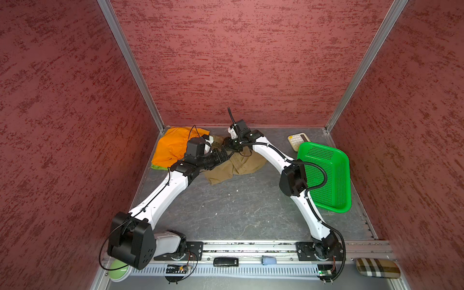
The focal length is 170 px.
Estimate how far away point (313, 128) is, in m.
1.26
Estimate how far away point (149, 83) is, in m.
1.03
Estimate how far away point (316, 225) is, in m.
0.65
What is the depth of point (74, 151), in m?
0.60
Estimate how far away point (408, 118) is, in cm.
70.2
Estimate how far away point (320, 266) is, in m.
0.72
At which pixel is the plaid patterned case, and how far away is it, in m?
(379, 267), 0.686 m
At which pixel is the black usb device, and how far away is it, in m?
(218, 261), 0.692 m
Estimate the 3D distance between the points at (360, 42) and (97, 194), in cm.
136.7
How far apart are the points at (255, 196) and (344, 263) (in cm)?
44.7
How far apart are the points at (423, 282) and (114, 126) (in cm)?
138.1
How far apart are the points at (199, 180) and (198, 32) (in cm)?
73.8
